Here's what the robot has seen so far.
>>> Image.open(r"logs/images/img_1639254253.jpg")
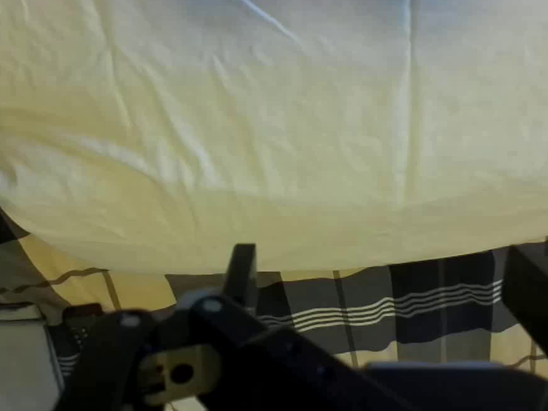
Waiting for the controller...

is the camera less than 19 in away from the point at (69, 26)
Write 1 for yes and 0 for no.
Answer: 1
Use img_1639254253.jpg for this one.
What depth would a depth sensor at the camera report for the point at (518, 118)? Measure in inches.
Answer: Seen from the camera, the point at (518, 118) lies at a depth of 13.2 in.
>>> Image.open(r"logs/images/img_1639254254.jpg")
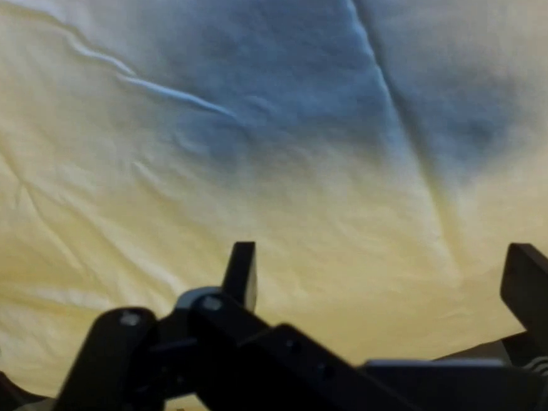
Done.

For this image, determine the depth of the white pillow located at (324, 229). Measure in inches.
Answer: The white pillow located at (324, 229) appears at a camera distance of 9.9 in.
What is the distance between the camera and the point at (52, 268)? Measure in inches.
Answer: The point at (52, 268) is at a depth of 10.4 in.
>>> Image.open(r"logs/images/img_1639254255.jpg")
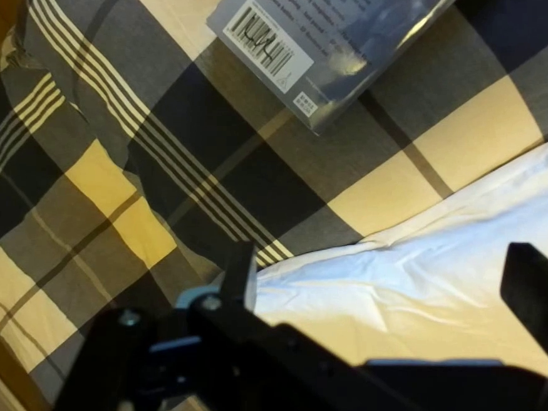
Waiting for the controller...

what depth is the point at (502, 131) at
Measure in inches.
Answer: Measured from the camera, the point at (502, 131) is 12.6 in away.
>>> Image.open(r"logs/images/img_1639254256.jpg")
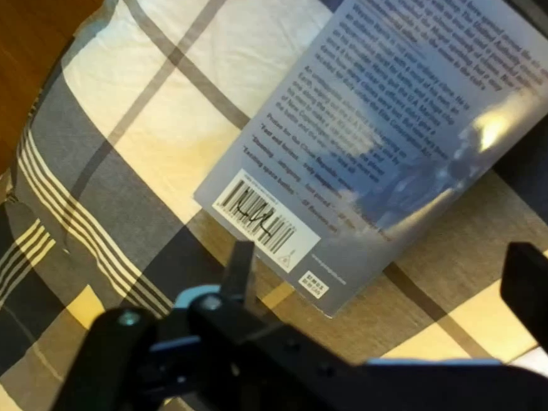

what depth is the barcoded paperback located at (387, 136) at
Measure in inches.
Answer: From the lens, the barcoded paperback located at (387, 136) is about 8.9 in away.
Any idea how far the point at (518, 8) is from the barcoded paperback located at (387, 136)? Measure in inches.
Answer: Straight-line distance, the point at (518, 8) to the barcoded paperback located at (387, 136): 3.4 in.
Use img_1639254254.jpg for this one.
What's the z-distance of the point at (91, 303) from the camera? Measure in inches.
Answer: The camera sees the point at (91, 303) at a depth of 10.4 in.
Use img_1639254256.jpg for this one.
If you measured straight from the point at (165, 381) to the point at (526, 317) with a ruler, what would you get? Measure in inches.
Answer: The actual distance between the point at (165, 381) and the point at (526, 317) is close to 4.3 in.
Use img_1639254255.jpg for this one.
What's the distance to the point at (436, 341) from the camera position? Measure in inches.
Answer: The camera sees the point at (436, 341) at a depth of 14.8 in.
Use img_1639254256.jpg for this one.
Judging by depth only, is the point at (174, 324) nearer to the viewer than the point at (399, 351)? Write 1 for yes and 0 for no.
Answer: 1
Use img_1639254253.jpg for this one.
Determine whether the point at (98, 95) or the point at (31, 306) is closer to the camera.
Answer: When the point at (98, 95) and the point at (31, 306) are compared by distance to the camera, the closer is the point at (98, 95).
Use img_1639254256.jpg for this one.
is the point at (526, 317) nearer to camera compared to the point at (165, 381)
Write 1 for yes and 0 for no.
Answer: 0
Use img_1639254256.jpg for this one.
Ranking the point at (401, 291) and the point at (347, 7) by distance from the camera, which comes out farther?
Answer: Ranking the point at (401, 291) and the point at (347, 7) by depth, the farther comes out as the point at (401, 291).
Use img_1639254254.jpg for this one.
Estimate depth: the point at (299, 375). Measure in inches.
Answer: The camera sees the point at (299, 375) at a depth of 3.3 in.
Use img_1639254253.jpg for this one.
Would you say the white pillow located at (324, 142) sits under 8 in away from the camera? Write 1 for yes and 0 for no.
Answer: 0
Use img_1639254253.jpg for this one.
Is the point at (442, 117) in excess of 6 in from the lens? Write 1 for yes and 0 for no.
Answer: 1
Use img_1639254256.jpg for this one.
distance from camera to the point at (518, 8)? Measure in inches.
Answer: The point at (518, 8) lies at roughly 8.6 in from the camera.
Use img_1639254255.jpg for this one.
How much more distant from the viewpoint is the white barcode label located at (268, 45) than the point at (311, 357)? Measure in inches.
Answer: Relative to the point at (311, 357), the white barcode label located at (268, 45) is further back by 8.4 in.
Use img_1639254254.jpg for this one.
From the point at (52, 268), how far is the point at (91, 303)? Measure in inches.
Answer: The vector from the point at (52, 268) to the point at (91, 303) has a length of 1.1 in.
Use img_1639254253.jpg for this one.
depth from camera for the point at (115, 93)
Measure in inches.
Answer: From where the picture was taken, the point at (115, 93) is about 12.4 in away.
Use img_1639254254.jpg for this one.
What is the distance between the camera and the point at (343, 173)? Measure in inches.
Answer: The point at (343, 173) sits 9.3 in from the camera.
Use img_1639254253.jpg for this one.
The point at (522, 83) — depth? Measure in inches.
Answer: The point at (522, 83) has a depth from the camera of 12.6 in.
